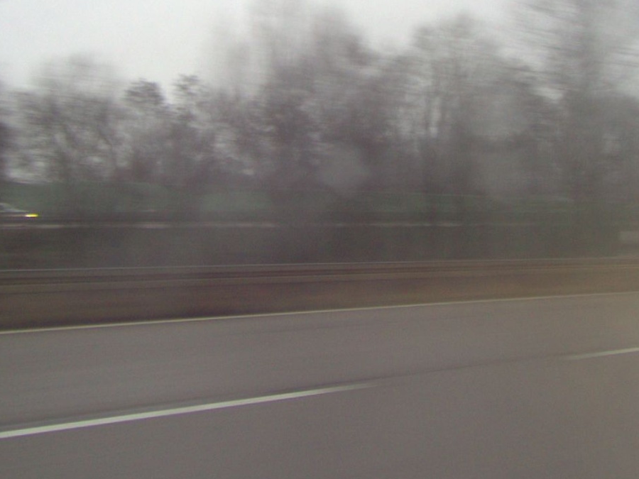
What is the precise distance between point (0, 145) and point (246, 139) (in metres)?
10.6

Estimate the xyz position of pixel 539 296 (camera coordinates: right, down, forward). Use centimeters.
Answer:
(391, 97, 1271)

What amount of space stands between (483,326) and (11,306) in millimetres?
6230

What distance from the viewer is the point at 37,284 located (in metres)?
9.40

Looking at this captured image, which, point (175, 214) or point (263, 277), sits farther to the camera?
point (175, 214)

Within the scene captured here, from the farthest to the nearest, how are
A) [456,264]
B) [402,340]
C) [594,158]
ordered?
[594,158] → [456,264] → [402,340]

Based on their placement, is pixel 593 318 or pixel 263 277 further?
pixel 263 277

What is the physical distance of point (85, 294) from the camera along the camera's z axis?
995 cm

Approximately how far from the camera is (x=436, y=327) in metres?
8.92

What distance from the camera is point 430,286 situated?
1296 centimetres

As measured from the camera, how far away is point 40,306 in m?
9.11

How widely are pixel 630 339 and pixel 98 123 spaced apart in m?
24.5

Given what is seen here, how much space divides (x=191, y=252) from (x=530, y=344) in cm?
527

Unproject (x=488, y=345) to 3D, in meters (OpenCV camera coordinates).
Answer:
(1.86, 1.12, 7.89)

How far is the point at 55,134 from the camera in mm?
28135

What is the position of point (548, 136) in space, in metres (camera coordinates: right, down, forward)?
(6.77, -2.94, 20.97)

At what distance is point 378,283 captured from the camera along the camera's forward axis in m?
12.9

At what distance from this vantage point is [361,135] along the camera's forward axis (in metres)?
25.5

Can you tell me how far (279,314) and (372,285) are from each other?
317 cm

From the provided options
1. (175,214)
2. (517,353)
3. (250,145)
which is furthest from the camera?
(175,214)

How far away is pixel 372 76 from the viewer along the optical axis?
81.7 feet

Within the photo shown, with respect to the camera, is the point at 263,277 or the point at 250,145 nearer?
the point at 263,277

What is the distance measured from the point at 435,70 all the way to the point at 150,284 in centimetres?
2503
